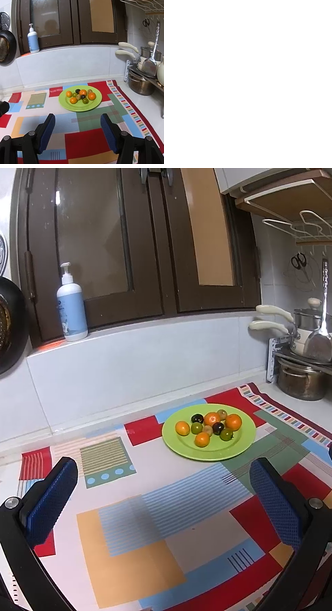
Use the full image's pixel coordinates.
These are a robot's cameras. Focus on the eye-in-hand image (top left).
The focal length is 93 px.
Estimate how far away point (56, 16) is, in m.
0.415
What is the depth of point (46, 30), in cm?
45.6
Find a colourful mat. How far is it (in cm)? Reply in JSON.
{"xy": [85, 144], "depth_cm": 25.8}
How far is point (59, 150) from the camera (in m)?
0.242
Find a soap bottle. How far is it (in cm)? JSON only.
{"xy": [33, 39], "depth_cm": 41.1}
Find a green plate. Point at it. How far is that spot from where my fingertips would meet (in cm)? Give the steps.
Where the fingertips would meet: pixel (78, 115), depth ≈ 12.9 cm
Green plate: pixel (96, 104), depth ≈ 39.9 cm
Forward = object depth − fingertip depth = 39.9 − 12.9 = 27.0 cm
Right of the fingertips ≈ 8.0 cm
Down from the fingertips ≈ 2.6 cm
Straight-line distance = √(forward² + right² + down²) = √(27.0² + 8.0² + 2.6²) = 28.3 cm
